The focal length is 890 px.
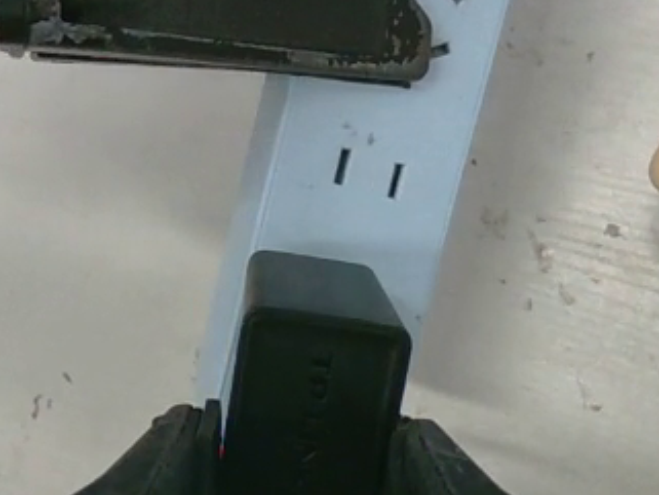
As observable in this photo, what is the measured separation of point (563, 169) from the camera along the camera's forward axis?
26.3 cm

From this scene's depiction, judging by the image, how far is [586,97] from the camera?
0.865ft

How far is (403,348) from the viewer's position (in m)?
0.14

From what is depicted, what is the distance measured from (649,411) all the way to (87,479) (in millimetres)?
184

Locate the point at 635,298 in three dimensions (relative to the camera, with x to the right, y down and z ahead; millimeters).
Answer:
(86, 15, 250)

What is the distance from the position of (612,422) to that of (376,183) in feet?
0.36

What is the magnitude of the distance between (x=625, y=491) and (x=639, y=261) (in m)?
0.06

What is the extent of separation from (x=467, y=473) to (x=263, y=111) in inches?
4.15

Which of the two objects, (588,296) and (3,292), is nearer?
(588,296)

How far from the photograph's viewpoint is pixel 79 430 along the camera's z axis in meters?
0.30

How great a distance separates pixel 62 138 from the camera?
1.062 ft

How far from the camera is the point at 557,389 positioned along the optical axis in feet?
0.83

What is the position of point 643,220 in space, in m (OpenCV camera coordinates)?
(0.088, -0.007, 0.253)

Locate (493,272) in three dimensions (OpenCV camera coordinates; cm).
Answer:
(4.8, 0.8, 26.5)

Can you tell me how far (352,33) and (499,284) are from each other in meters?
0.11

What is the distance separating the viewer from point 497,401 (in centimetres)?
25.8

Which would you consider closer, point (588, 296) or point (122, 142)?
point (588, 296)

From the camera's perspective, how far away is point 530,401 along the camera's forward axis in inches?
10.05

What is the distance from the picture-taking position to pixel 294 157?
18.3cm

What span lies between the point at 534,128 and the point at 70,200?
0.532 ft
